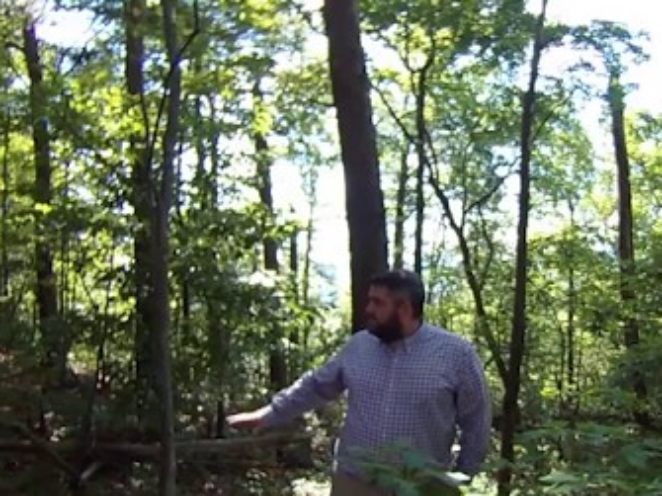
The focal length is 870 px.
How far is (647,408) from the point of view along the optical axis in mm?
7677

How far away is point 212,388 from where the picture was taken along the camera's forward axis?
665 cm

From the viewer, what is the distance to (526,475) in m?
4.83

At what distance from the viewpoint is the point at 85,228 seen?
20.7ft

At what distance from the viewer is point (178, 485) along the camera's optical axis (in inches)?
244

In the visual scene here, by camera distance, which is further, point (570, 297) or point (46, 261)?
point (570, 297)

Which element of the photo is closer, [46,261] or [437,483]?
[437,483]

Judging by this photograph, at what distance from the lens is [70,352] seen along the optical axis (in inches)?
280

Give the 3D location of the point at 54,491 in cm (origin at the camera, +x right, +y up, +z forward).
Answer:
(-179, -159, 583)

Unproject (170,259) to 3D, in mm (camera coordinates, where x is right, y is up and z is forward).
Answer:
(-1114, -87, 6260)

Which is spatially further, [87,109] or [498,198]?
[498,198]

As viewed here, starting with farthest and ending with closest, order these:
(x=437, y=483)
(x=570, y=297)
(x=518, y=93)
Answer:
(x=570, y=297), (x=518, y=93), (x=437, y=483)

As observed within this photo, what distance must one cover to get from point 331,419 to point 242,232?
2365 mm

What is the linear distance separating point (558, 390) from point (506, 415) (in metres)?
5.46

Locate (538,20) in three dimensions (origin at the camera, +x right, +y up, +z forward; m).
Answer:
(1.76, 1.93, 7.25)

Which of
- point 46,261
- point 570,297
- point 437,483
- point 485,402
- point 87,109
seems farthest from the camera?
point 570,297

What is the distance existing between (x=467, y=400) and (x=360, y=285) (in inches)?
92.3

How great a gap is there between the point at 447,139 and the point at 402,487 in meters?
10.2

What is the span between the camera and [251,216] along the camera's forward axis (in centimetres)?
665

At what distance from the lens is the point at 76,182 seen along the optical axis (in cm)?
655

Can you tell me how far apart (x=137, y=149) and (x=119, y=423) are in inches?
81.8

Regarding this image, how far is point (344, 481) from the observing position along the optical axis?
10.1ft

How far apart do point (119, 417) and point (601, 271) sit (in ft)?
24.4
